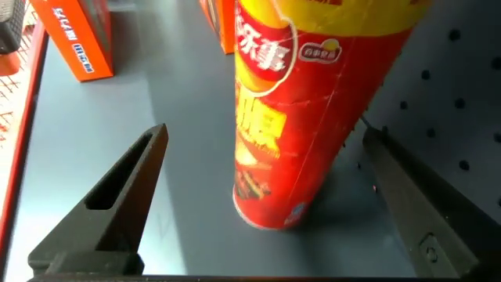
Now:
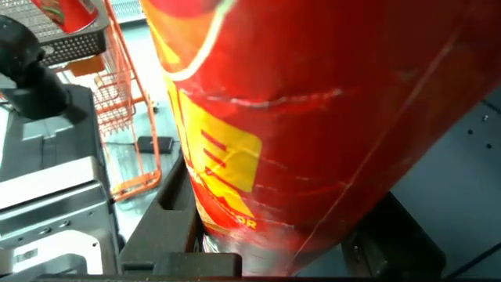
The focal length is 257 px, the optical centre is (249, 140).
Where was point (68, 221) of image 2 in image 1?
out of view
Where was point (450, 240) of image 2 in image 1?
out of view
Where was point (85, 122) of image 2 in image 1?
out of view
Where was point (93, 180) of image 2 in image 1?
out of view
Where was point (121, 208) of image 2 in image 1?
hidden
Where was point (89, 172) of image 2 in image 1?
out of view
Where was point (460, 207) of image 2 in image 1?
out of view
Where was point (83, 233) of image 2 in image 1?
out of view
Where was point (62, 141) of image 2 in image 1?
out of view
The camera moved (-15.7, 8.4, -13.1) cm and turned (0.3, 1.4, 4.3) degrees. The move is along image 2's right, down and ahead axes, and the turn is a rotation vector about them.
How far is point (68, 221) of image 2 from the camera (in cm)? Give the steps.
Match in image 1: out of view, so can't triangulate
Estimated depth ≈ 38.5 cm
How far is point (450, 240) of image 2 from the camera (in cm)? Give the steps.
Match in image 1: out of view, so can't triangulate
Estimated depth ≈ 27.0 cm
